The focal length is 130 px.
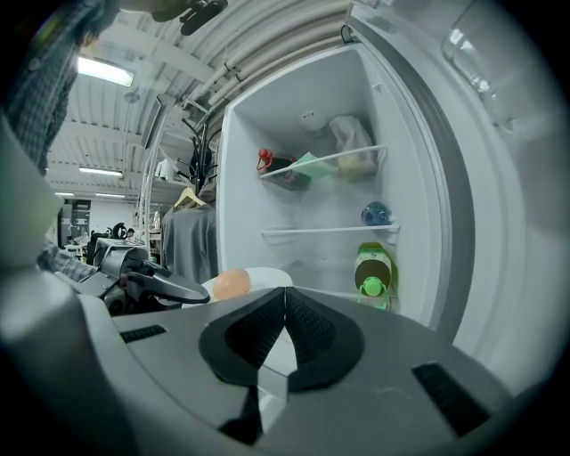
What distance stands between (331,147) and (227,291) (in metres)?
0.61

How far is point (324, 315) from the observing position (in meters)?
0.07

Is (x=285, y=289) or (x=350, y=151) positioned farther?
(x=350, y=151)

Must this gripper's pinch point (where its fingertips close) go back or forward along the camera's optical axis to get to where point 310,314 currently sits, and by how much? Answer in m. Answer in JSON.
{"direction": "back", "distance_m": 0.032}

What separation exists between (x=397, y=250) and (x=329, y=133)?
494mm

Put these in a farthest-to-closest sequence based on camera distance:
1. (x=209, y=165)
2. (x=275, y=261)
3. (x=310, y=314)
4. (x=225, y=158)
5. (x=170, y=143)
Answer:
(x=170, y=143) > (x=209, y=165) > (x=275, y=261) > (x=225, y=158) > (x=310, y=314)

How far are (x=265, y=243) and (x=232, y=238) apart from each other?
0.14 meters

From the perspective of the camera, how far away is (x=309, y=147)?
0.56m

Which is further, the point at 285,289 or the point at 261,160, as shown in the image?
the point at 261,160

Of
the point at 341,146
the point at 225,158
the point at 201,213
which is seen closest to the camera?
the point at 225,158

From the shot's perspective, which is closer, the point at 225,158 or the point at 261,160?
the point at 225,158

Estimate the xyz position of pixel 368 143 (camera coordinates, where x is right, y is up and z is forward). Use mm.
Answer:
(265, 264, 353)

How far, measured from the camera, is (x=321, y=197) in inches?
24.68

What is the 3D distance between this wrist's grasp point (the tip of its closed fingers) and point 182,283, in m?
0.13

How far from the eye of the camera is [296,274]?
65.9 centimetres

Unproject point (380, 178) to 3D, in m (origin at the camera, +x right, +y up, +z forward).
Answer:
(0.326, 0.163, 0.392)

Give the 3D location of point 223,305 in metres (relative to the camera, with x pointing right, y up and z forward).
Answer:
(-0.038, -0.049, 0.073)

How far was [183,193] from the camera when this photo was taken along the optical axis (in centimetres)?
62.6

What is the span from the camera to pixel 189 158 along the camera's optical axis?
1.23 meters

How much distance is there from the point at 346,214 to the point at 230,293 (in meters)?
0.56

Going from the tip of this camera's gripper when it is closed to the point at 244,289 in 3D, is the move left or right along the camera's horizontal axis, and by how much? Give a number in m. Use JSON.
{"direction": "left", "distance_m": 0.047}

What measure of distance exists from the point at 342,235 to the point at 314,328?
564 mm

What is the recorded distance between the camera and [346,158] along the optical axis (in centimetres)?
40.4

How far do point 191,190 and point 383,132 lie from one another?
2.745 ft

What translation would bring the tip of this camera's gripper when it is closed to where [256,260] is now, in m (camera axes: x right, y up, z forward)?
(-0.088, -0.062, 0.328)

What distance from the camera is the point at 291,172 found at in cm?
47.1

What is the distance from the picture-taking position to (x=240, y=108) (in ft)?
1.15
